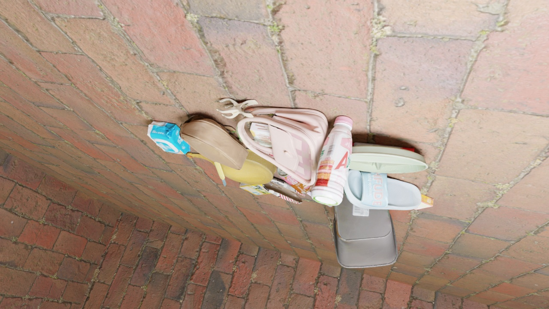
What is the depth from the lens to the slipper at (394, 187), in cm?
108.1
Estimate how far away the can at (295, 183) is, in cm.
126.5
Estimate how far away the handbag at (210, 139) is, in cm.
111.6
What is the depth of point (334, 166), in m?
0.824
